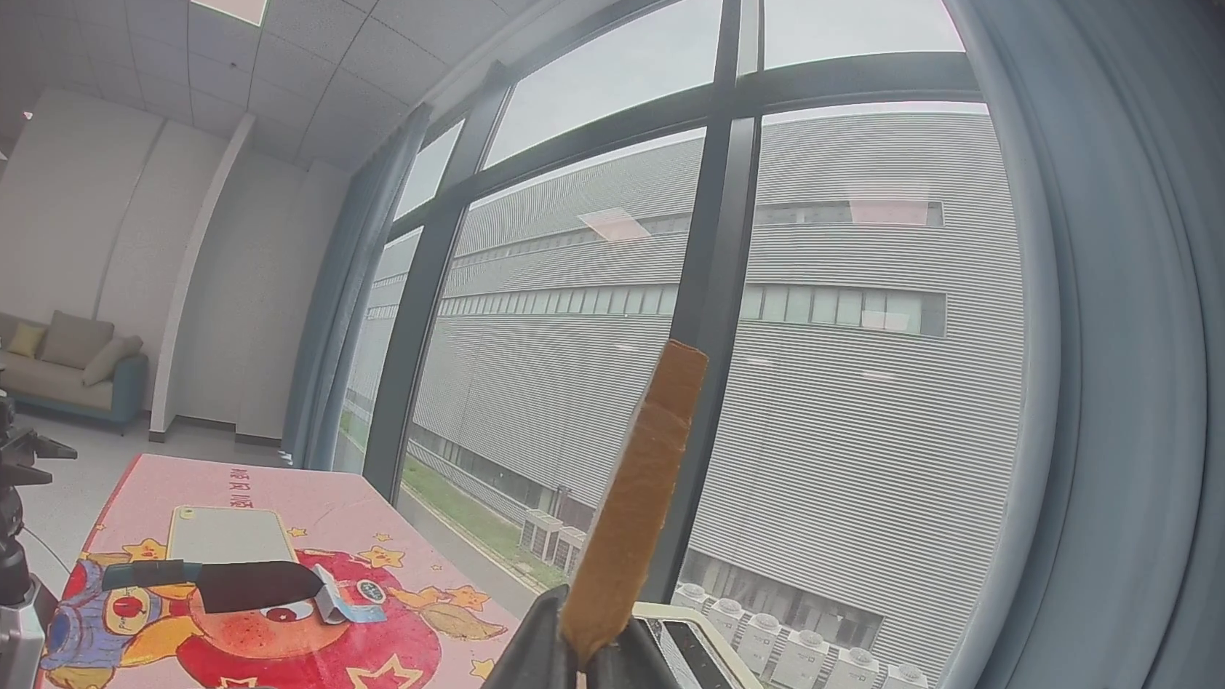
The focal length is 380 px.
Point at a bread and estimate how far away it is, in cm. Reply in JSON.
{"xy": [634, 500], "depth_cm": 7.3}
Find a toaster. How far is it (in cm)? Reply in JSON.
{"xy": [721, 688], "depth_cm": 22.5}
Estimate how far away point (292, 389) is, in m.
2.98
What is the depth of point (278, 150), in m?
2.56
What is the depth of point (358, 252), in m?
2.04
